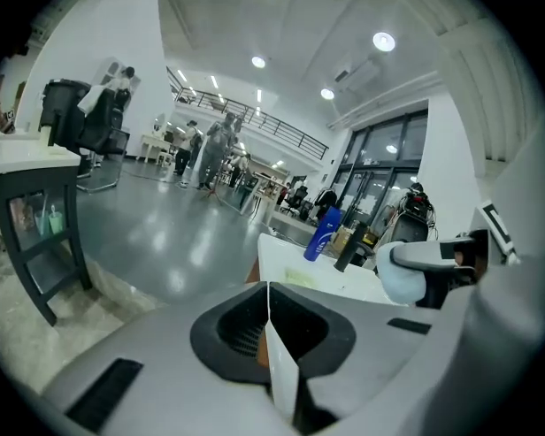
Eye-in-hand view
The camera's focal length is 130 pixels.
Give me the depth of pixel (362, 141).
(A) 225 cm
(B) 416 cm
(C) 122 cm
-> B
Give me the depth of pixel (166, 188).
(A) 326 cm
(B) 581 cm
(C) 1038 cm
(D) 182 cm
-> D
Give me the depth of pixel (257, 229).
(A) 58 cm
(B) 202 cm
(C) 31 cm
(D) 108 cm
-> B
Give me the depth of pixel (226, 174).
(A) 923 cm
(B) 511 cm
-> B
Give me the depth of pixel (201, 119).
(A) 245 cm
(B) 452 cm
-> B
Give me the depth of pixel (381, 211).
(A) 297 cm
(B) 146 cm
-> A
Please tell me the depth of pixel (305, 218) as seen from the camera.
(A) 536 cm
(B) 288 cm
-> A
